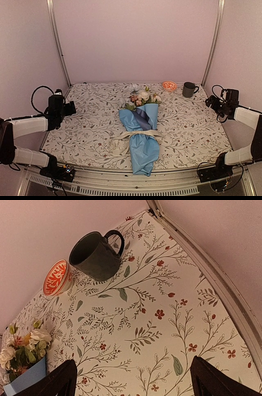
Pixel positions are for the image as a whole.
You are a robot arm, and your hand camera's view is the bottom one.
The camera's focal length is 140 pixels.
left shift needed to align gripper with the mug at (96, 256)?
Yes.
Checking alignment with the flowers at (24, 345): does the arm go left or right?
Left.
How much more forward travel do the fingers need to be level with the mug at (96, 256)?
20.2cm.
how far forward must the claw go to be level with the flowers at (24, 345)
15.7cm.
